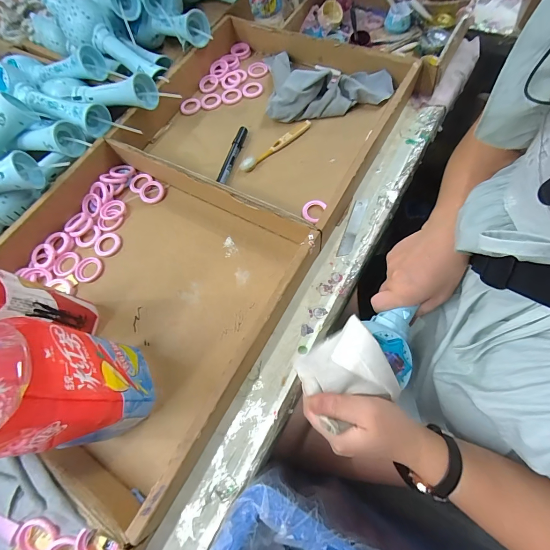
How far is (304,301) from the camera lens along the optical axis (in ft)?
1.249

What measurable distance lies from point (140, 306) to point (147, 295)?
17 mm

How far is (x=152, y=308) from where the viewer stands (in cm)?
40.1

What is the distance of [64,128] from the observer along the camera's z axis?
45.0cm

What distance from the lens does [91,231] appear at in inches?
18.14

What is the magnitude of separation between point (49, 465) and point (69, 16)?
2.145 ft

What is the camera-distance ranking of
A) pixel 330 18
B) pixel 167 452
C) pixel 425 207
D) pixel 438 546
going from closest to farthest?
pixel 167 452 → pixel 438 546 → pixel 330 18 → pixel 425 207

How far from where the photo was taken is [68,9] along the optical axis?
19.53 inches

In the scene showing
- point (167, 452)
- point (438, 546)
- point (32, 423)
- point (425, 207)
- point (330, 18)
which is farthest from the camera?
point (425, 207)

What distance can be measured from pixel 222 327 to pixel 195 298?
0.184ft

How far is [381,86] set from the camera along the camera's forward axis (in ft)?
1.594

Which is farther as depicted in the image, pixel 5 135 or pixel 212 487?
pixel 5 135

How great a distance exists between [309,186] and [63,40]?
1.762 ft

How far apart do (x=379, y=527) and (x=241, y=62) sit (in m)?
0.794

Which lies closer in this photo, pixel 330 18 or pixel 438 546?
pixel 438 546

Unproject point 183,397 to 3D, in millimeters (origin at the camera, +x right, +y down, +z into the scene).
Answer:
(-101, 136, 345)

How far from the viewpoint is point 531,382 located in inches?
8.61

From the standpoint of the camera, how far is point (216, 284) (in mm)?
401

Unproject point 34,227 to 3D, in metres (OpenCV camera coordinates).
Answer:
(-0.338, -0.068, 0.439)

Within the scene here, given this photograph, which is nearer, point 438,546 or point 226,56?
point 438,546

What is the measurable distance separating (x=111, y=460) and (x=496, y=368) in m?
0.395

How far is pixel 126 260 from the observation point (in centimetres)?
43.2

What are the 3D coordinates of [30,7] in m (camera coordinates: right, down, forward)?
(-0.577, -0.636, 0.720)
